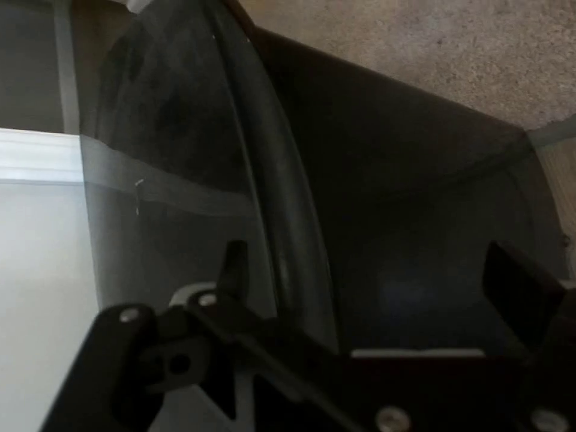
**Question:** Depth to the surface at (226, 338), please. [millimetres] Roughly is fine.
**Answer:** 98 mm

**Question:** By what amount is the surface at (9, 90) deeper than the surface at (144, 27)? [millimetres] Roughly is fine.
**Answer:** 1316 mm

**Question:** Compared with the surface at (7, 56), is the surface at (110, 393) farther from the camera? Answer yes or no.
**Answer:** no

